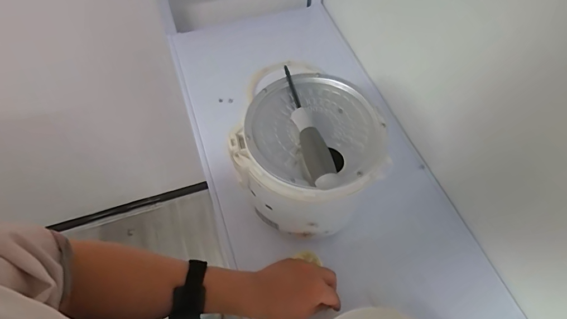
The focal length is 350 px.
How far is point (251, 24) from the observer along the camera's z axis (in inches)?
36.27

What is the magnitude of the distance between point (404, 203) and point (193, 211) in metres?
1.272

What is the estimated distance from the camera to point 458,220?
1.989 ft

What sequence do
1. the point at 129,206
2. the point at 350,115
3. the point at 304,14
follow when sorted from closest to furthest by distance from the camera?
1. the point at 350,115
2. the point at 304,14
3. the point at 129,206

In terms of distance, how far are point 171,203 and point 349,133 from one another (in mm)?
1360

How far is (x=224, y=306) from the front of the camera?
42.1cm

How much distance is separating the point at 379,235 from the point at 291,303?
19.3 cm

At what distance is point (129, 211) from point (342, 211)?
4.338 ft

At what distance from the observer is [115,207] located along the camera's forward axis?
153.5 cm

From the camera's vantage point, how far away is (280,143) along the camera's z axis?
456 mm

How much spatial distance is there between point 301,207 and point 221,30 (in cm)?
57.6

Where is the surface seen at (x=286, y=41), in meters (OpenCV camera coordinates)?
(0.008, -0.320, 0.947)

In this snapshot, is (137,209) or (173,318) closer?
(173,318)

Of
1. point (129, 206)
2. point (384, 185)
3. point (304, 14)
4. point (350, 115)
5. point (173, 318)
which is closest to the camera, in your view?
point (173, 318)

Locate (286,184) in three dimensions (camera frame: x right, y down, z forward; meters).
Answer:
(0.004, 0.031, 0.432)

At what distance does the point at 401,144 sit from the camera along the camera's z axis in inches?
26.32

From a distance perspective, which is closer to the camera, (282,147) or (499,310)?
(282,147)

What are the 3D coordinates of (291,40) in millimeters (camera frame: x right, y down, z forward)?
(20, -320, 944)

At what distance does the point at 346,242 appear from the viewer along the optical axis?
559 mm

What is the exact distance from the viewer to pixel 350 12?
895mm

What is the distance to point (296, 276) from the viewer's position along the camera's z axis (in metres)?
0.452

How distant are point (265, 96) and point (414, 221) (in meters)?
0.318

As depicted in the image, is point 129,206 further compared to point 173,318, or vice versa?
point 129,206
